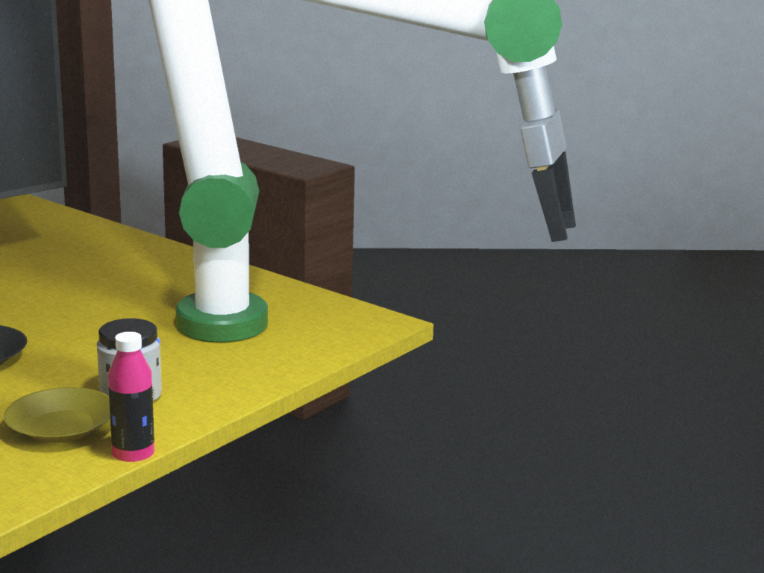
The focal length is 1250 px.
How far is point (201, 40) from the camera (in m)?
1.739
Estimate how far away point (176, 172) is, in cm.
338.9
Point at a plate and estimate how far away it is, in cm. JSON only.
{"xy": [59, 413], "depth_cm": 162.6}
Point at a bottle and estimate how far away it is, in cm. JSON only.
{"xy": [130, 401], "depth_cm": 149.3}
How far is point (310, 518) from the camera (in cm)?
288.5
